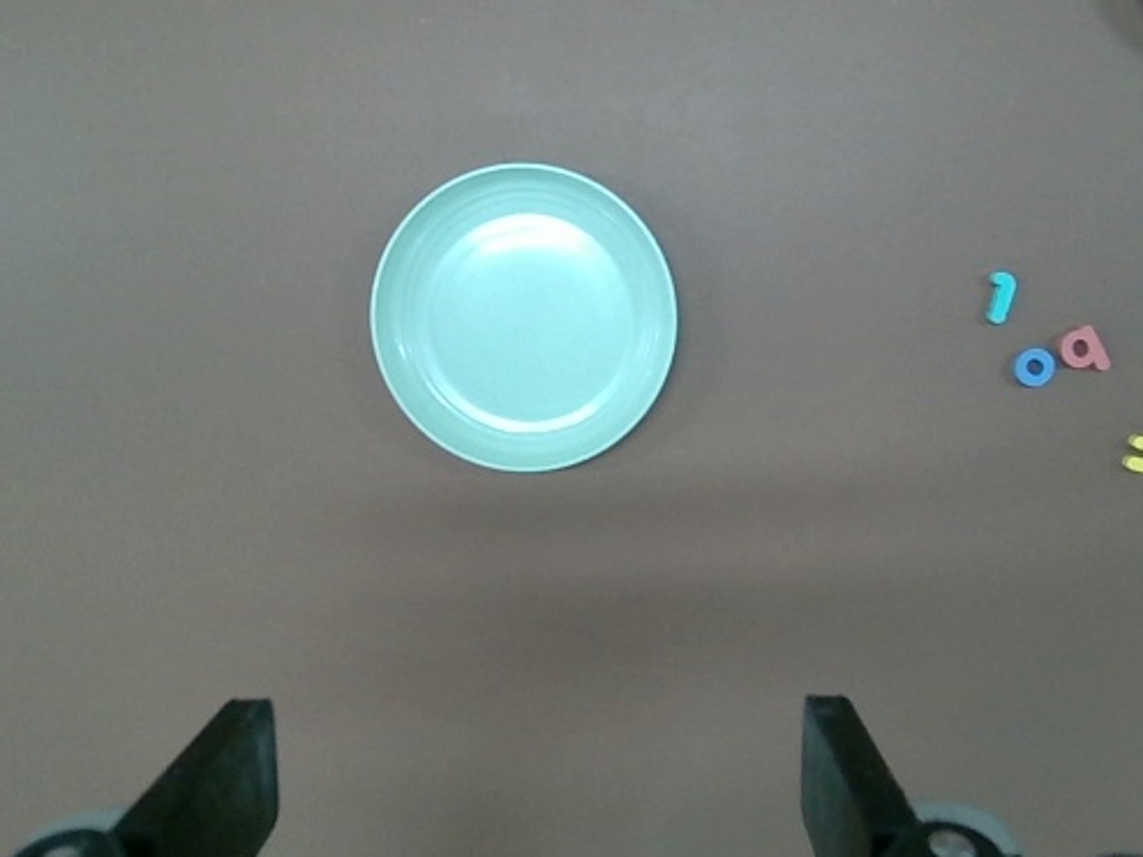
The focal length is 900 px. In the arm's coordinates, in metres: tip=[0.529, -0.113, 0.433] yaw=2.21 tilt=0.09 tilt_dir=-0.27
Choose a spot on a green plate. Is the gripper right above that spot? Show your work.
Green plate: pixel (525, 319)
Going straight down, the gripper lands at: (627, 380)
Offset right in the picture ≈ -0.067 m
Offset up in the picture ≈ 0.040 m
Picture right, in the arm's axes = (cos(yaw), sin(yaw)) = (cos(2.21), sin(2.21)) = (-0.597, 0.803)
Picture up, in the arm's axes = (-sin(yaw), cos(yaw)) = (-0.803, -0.597)
Move = offset right × picture right + offset up × picture up = -0.067 × (-0.597, 0.803) + 0.040 × (-0.803, -0.597) = (0.008, -0.078) m
New position = tip + move = (0.529, -0.113) + (0.008, -0.078) = (0.537, -0.191) m
Distance to move = √(0.008² + (-0.078)²) = 0.078 m
Lined up (within 0.02 m)? 0.078 ≥ 0.02, so no
